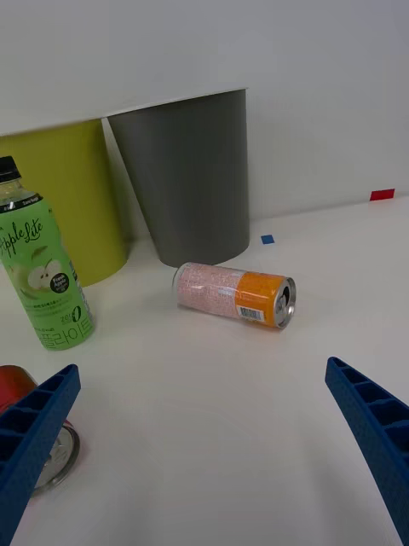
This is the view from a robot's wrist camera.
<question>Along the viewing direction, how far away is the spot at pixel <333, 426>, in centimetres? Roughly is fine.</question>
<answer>24</answer>
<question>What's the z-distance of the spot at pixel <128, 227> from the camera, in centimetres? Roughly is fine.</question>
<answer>65</answer>
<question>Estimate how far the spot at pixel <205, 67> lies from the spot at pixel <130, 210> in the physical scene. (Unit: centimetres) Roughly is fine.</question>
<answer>27</answer>
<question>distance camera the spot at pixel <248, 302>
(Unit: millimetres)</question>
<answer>333</answer>
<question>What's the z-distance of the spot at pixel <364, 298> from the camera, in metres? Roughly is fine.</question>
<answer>0.37</answer>
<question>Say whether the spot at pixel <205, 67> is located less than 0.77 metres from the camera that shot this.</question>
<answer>Yep.</answer>
